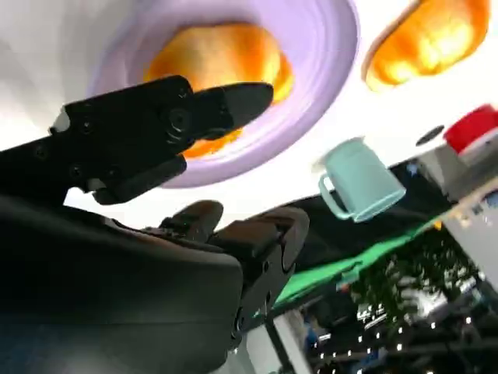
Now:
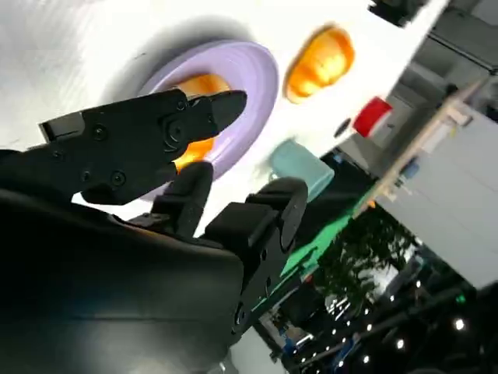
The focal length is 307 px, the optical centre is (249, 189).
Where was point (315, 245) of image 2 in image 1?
[360, 258]
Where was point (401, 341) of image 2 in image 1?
[431, 372]
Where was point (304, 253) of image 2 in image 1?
[346, 265]
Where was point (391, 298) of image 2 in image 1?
[432, 325]
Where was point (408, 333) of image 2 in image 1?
[441, 367]
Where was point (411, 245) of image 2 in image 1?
[471, 277]
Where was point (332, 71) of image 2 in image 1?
[445, 52]
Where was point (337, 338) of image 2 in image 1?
[362, 345]
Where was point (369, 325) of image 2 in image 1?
[400, 345]
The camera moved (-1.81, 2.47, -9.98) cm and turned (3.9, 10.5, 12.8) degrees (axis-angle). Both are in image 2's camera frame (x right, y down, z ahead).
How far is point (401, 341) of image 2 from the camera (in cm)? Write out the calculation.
Same point in image 1: (431, 372)
Lens distortion: small
With the camera's turn undone = (431, 372) rotated by (-3.9, -10.5, -12.8) degrees = (402, 345)
Disparity in y = 345 − 341 = 4 px, too small to triangulate
Depth ≈ 450.6 cm
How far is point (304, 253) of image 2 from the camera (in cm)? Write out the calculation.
Same point in image 1: (346, 265)
Lens distortion: small
With the camera's turn undone = (346, 265) rotated by (-3.9, -10.5, -12.8) degrees = (304, 267)
Disparity in y = 267 − 253 = 14 px
Pixels from centre = 267 − 189 = 78 px
Depth = (focal length × move down − pixels from centre × move ahead) ÷ disparity = (307 × 2.47 − 78 × (-9.98)) ÷ 14 = (758.29 − (-778.44)) ÷ 14 = 1536.73 ÷ 14 = 109.8 cm
